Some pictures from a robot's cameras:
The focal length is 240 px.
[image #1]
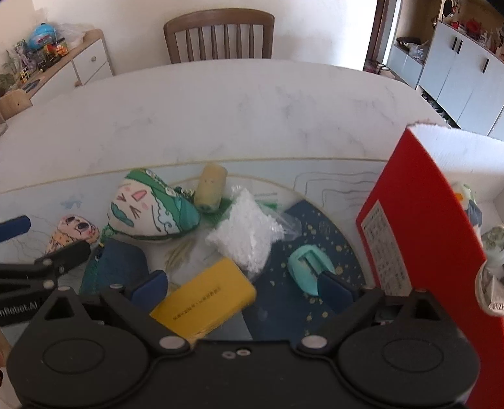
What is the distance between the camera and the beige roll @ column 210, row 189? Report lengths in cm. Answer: ~20.3 cm
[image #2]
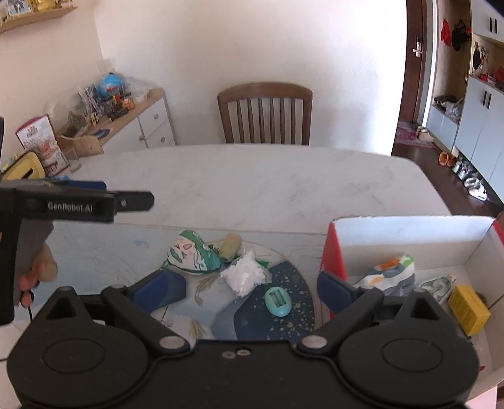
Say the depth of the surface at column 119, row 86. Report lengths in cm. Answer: ~103.9 cm
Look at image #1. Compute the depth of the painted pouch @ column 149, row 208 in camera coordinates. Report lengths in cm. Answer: ~17.0 cm
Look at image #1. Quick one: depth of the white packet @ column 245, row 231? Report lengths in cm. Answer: ~17.7 cm
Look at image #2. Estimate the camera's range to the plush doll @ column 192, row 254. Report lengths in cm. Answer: ~31.8 cm
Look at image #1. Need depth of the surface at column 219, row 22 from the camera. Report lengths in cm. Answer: ~78.6 cm
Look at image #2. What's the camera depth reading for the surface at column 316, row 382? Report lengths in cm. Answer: ~4.1 cm
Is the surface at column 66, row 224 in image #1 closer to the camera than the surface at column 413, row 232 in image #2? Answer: Yes
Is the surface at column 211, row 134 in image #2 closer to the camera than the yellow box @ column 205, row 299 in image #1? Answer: No
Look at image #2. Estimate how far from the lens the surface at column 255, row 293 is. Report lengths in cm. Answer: ~30.6 cm
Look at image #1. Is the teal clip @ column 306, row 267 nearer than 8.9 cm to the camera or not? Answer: No
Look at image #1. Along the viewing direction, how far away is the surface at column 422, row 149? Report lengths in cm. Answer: ~11.3 cm
